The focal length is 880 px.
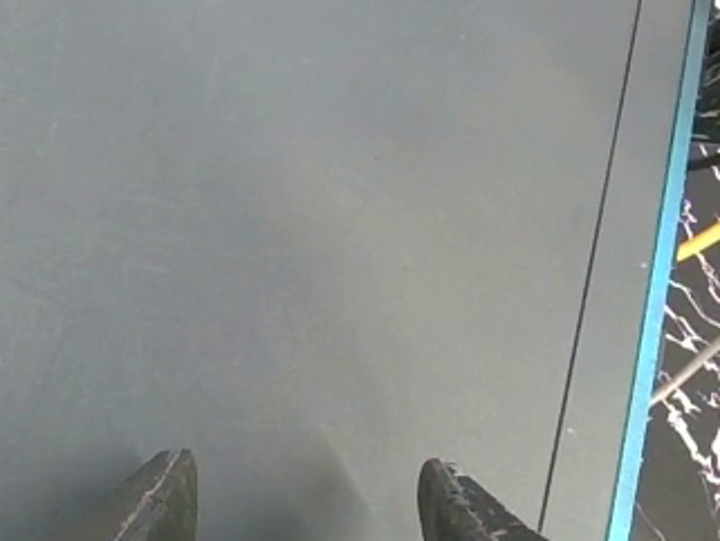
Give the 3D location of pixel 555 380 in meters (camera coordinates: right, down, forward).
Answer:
(0.043, 0.024, 0.193)

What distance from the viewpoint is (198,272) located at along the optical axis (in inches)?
6.96

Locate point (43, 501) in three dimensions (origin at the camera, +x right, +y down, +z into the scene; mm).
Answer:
(-57, 41, 151)

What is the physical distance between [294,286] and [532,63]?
3.43 inches

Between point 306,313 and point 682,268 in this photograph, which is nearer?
point 306,313

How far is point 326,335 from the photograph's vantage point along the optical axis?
181 millimetres

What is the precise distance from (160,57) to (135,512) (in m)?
0.114

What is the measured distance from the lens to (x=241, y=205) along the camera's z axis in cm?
18.5

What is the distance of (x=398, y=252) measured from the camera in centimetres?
19.2

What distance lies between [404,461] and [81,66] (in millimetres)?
106

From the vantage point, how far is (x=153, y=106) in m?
0.187

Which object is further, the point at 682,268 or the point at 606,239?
the point at 682,268

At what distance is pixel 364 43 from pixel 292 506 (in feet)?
0.354

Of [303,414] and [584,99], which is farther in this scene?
[584,99]

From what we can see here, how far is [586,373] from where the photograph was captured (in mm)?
196

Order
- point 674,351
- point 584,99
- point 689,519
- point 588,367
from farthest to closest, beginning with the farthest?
point 674,351, point 689,519, point 584,99, point 588,367

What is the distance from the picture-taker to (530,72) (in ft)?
0.727

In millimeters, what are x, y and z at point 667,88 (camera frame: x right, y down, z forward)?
(79, -46, 235)

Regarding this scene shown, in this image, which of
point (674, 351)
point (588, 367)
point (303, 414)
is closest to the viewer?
point (303, 414)

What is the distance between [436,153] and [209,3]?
6.1cm

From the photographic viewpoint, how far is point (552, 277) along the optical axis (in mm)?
202

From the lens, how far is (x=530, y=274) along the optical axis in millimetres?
201
